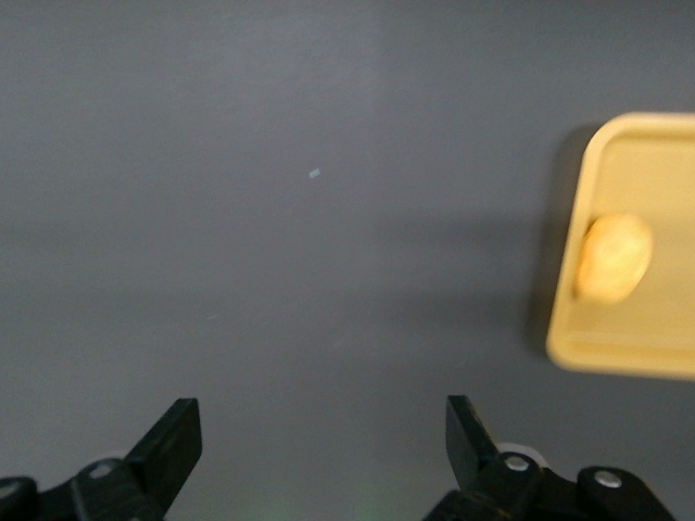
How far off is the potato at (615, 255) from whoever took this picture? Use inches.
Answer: Looks like 15.8 in.
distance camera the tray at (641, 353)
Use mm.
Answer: The camera is 464 mm from the tray at (641, 353).
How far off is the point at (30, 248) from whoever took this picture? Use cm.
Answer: The point at (30, 248) sits about 51.1 cm away.
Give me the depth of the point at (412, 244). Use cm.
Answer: About 46.3 cm from the camera.
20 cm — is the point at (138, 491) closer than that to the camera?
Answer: yes
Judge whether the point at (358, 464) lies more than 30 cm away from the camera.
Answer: yes
